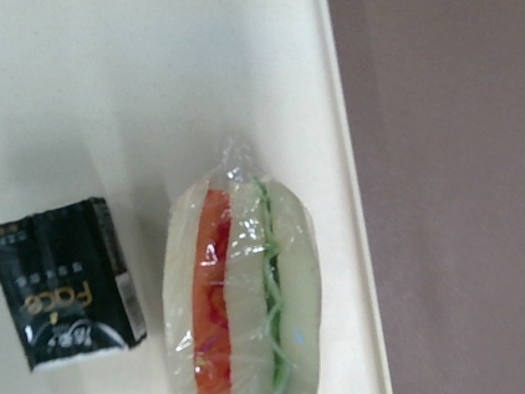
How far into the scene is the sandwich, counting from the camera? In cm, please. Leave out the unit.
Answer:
13.8
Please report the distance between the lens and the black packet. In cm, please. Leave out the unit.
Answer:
21.7
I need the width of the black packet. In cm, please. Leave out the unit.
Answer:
5.5
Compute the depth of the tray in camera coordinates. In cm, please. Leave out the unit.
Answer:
23.4
